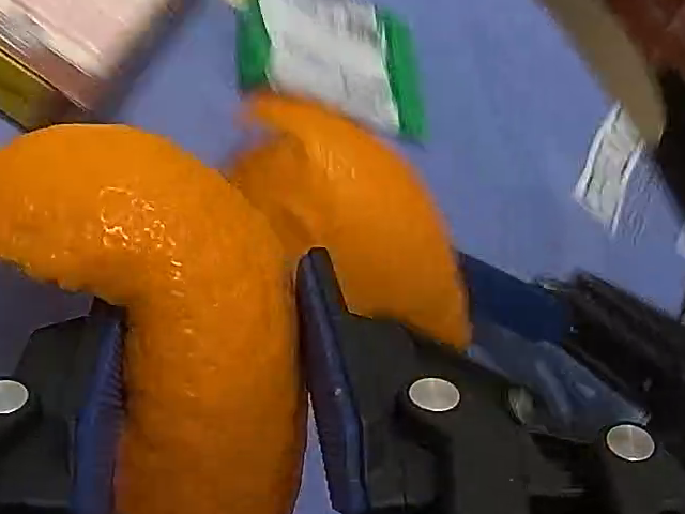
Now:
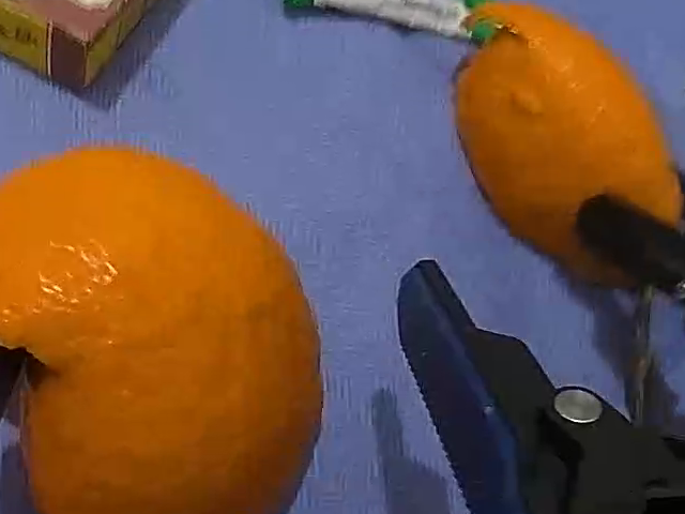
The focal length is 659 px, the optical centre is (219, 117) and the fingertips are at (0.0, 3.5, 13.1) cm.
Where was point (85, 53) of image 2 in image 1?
[73, 112]
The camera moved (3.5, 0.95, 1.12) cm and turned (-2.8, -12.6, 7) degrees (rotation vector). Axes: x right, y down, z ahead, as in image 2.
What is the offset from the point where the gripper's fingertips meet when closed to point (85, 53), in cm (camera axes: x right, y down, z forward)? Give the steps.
Match in image 1: (73, 112)
Lens distortion: small
Corrected for the turn = (73, 112) rotated by (2.8, 12.6, -7) degrees = (218, 89)
Disparity in x = 218 - 85 = 133 px
Pixels from centre = 218 - 219 = -1 px
Depth = (focal length * move right - pixels from centre * move ahead) / disparity = (659 * 3.5 - (-1) * 1.12) / 133 = (2306.5 - (-1.12)) / 133 = 2307.62 / 133 = 17.4 cm
Right of the camera = (x - centre x) * depth / focal length = (85 - 219) * 17.4 / 659 = -3.5 cm
Down from the camera = (y - centre y) * depth / focal length = (53 - 117) * 17.4 / 659 = -1.7 cm
From the fingertips = (right, down, depth) - fingertips = (-3.5, -1.7, 17.4) - (0.0, 3.5, 13.1) = (-3.5, -5.2, 4.3) cm
Between the fingers? no
